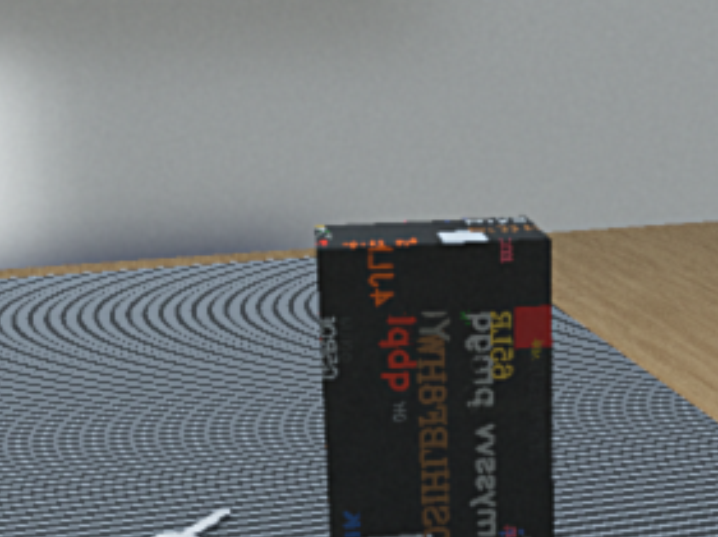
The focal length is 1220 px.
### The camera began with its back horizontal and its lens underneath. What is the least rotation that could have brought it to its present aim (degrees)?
78

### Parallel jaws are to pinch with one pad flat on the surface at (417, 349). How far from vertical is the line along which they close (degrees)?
90

